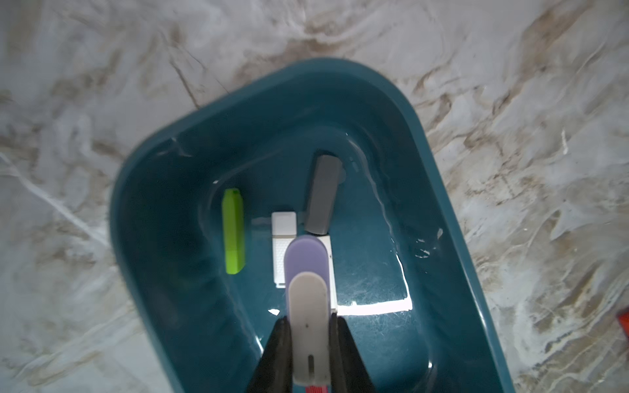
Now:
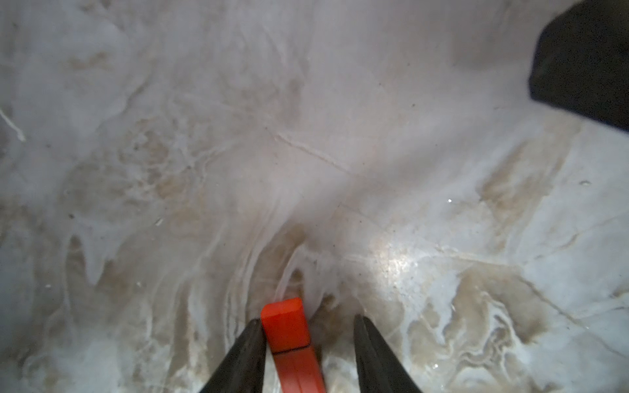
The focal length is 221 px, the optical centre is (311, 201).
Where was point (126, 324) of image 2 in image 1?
[556, 265]
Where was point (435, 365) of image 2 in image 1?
out of view
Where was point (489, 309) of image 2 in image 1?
out of view
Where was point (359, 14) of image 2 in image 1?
out of view
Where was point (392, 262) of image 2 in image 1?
out of view
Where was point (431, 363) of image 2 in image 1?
out of view
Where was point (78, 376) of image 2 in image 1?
[511, 281]
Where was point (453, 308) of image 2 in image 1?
out of view
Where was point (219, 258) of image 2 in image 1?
[624, 255]
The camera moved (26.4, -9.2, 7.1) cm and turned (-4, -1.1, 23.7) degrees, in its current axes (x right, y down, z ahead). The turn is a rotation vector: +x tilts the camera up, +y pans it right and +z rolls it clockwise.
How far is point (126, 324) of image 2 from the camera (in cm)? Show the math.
In image 1: (556, 265)
Lens distortion: small, but non-square pixels can throw off triangulation
Estimated depth ≈ 9.1 cm
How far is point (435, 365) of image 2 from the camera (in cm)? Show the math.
In image 1: out of view, so can't triangulate
Estimated depth ≈ 9.2 cm
